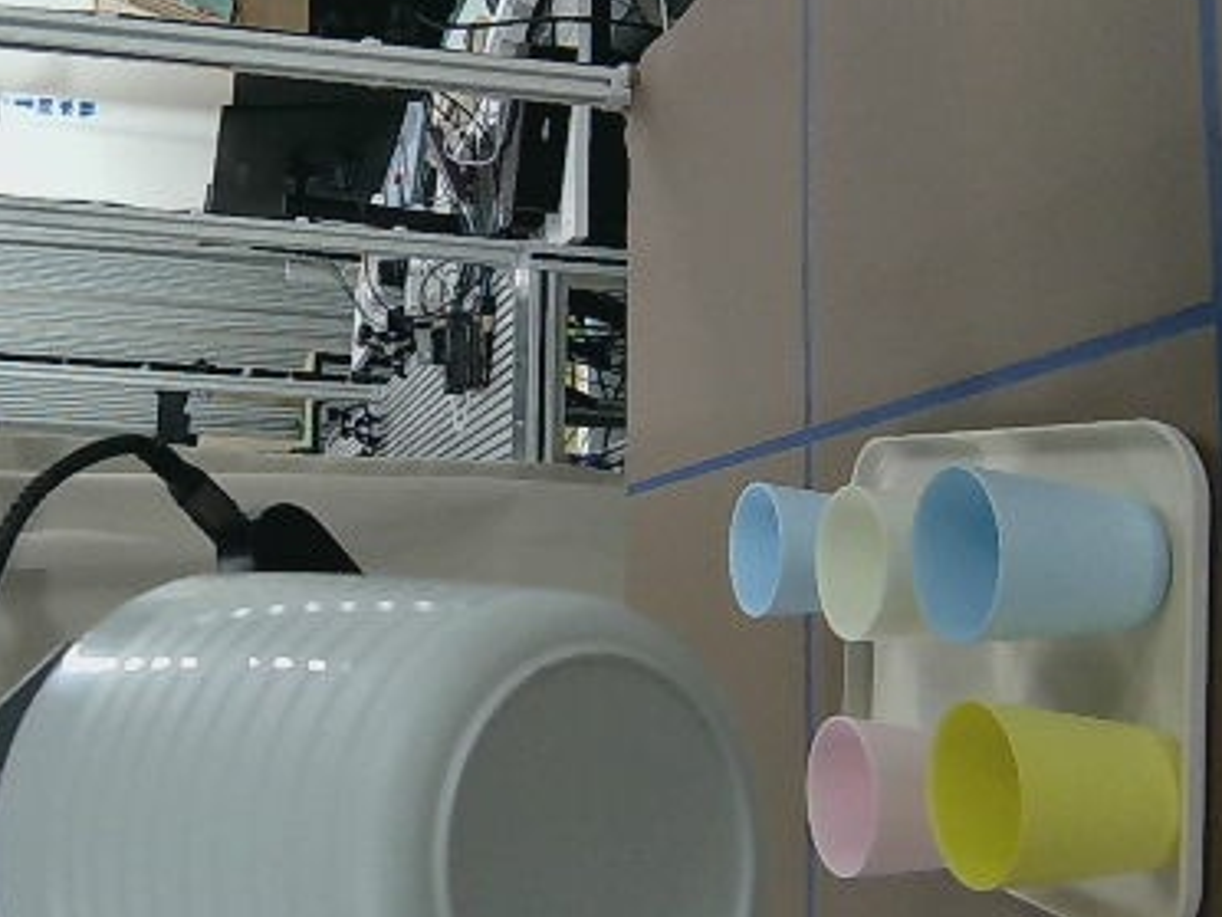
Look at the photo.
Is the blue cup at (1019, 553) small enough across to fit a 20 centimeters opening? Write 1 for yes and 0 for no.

1

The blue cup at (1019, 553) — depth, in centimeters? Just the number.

60.7

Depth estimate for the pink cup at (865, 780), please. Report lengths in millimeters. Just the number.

735

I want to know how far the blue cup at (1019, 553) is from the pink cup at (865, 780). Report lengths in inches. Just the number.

7.0

